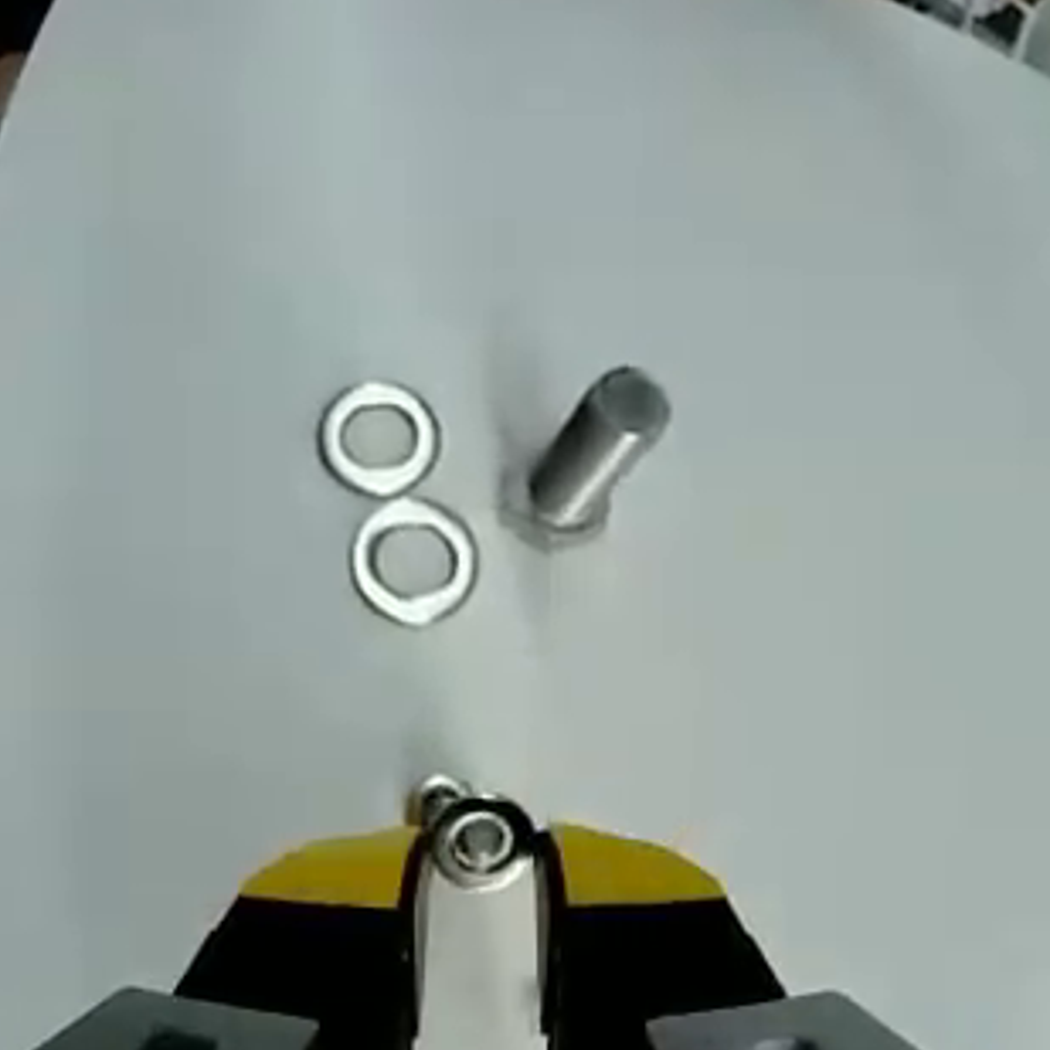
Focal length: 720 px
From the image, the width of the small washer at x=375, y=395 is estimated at 36 mm.
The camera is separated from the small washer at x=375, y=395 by 217 mm.
